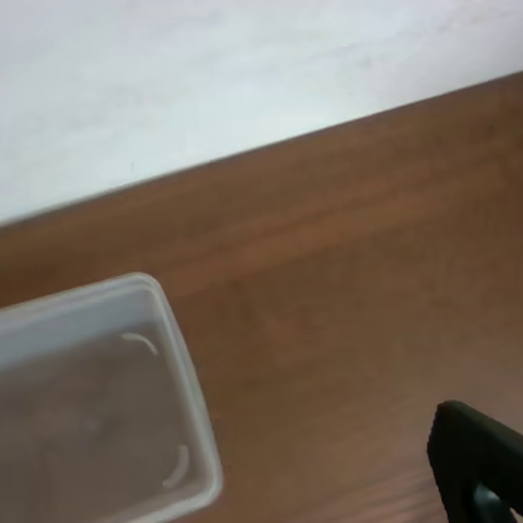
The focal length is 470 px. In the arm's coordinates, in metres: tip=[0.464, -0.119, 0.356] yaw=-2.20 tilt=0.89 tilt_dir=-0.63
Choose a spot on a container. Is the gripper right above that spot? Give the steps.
Container: pixel (69, 365)
Where the gripper would land: (203, 468)
Offset right in the picture ≈ -0.134 m
Offset up in the picture ≈ 0.094 m
Picture right, in the arm's axes = (cos(yaw), sin(yaw)) = (cos(-2.20), sin(-2.20)) = (-0.589, -0.808)
Picture up, in the arm's axes = (-sin(yaw), cos(yaw)) = (0.808, -0.589)
Move = offset right × picture right + offset up × picture up = -0.134 × (-0.589, -0.808) + 0.094 × (0.808, -0.589) = (0.155, 0.053) m
New position = tip + move = (0.464, -0.119) + (0.155, 0.053) = (0.619, -0.066) m
Distance to move = √(0.155² + 0.053²) = 0.164 m
Lined up (within 0.02 m)? 0.164 ≥ 0.02, so no
